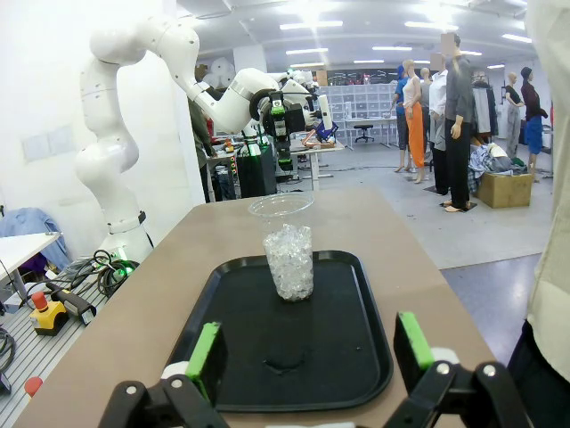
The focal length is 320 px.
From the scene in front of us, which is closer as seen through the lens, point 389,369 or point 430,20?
point 389,369

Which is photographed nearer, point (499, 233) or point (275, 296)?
point (275, 296)

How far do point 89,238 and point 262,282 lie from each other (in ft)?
7.025

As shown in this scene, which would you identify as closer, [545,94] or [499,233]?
[499,233]

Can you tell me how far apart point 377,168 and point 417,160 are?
1.012m

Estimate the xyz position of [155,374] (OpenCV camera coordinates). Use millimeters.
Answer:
(-165, 191, 351)

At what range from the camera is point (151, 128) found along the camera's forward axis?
171.5cm

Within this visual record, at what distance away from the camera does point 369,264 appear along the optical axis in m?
0.553

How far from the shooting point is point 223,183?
3.465 meters

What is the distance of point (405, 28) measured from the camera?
4.655 m

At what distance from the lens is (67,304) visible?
0.670 m

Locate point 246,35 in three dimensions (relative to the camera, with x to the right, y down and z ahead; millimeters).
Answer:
(-647, -3107, 4623)

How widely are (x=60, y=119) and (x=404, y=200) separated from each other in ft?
11.270

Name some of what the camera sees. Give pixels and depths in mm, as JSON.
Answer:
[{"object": "iced cup", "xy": [287, 245], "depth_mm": 430}]

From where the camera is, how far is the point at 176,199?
1866 millimetres

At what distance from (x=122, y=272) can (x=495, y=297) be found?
196.5 cm

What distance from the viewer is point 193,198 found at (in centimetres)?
190.0

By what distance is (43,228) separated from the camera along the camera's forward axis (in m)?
1.921
